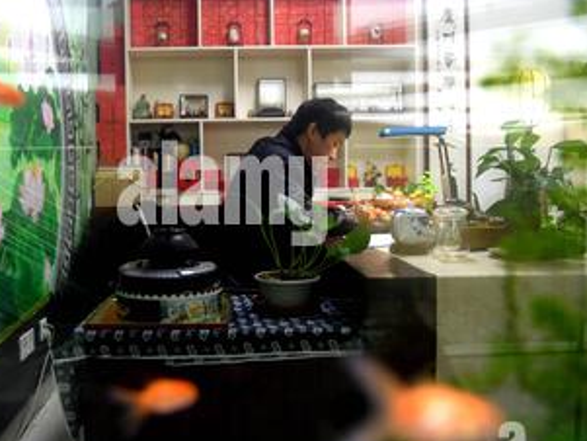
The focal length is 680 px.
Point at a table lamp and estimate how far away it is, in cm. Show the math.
Location: (441, 155)
Opposite edges: (406, 125), (465, 203)
Size in the image = sqrt((465 - 406)**2 + (203 - 125)**2) = 98 px
Real size ~ 38.5 cm
Depth = focal length * real size / size in the image = 680 * 38.5 / 98 = 267.1 cm
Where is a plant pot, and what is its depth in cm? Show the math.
Location: (285, 289)
Opposite edges: (260, 285), (311, 293)
Size in the image = sqrt((311 - 260)**2 + (293 - 285)**2) = 52 px
Real size ~ 18.8 cm
Depth = focal length * real size / size in the image = 680 * 18.8 / 52 = 245.8 cm
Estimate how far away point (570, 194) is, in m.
1.904
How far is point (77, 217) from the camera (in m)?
4.071
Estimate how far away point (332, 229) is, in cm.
251.2
